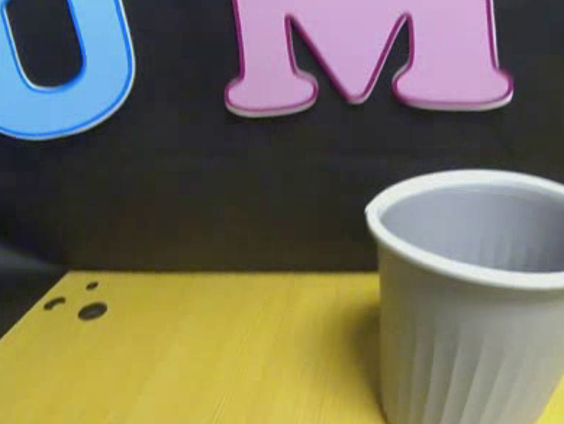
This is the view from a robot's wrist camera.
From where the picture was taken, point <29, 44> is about 19 in away.
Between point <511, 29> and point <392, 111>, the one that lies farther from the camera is point <392, 111>.
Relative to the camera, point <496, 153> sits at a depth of 20 in.
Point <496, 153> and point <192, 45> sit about 15 in from each other.
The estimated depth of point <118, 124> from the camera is 21 in.
